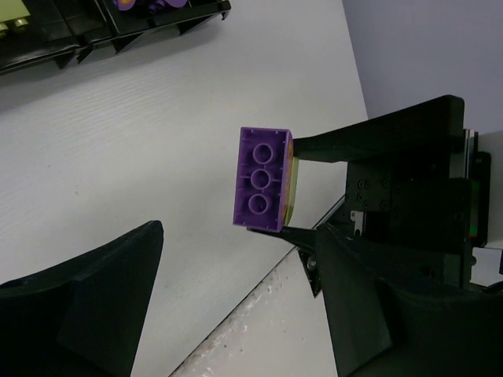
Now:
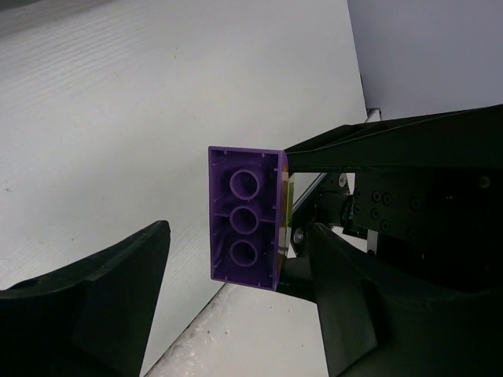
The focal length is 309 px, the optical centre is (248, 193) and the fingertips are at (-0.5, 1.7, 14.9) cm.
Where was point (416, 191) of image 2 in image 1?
[386, 174]
